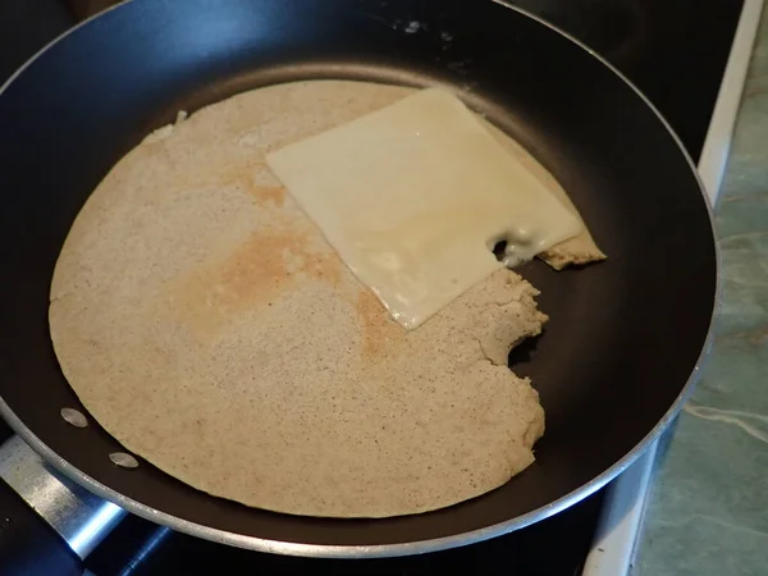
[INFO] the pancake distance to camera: 437 mm
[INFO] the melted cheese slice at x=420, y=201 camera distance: 465 mm
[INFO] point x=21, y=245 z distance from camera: 442 mm
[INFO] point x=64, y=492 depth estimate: 377 mm
